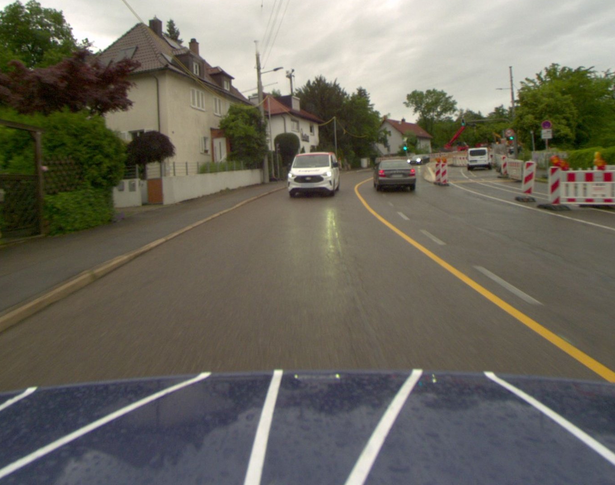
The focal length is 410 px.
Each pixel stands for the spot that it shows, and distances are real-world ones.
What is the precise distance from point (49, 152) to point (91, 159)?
43.0 inches

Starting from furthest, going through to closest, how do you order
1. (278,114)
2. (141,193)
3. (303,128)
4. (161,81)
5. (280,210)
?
(303,128)
(278,114)
(161,81)
(141,193)
(280,210)

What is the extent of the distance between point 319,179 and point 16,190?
40.1ft

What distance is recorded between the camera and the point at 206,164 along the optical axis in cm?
2108

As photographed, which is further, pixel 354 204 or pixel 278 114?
pixel 278 114

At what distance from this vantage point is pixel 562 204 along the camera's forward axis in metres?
11.6

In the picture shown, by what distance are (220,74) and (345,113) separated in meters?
26.3

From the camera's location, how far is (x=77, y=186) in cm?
982

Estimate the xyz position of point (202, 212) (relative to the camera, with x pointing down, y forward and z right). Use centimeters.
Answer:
(-102, 1362, -360)

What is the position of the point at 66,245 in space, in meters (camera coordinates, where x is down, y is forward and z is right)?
(0.07, 8.55, -5.16)

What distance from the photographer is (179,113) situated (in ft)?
73.3

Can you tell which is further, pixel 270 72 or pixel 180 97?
pixel 270 72

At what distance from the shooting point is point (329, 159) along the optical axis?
20117 mm

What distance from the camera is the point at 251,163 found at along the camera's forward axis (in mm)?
25148

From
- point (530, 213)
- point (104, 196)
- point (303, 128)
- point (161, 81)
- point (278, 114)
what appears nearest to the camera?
point (104, 196)

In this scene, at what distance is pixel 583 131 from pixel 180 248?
61.3 m

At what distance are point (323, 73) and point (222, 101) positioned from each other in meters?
28.6

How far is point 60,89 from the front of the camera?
15353mm

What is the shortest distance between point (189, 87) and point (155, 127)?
11.7ft

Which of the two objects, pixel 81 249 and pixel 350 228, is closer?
pixel 81 249

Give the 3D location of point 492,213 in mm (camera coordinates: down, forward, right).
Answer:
(-856, 11796, 5026)

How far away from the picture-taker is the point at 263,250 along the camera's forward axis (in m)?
7.90

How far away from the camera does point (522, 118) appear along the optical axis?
44.4 m
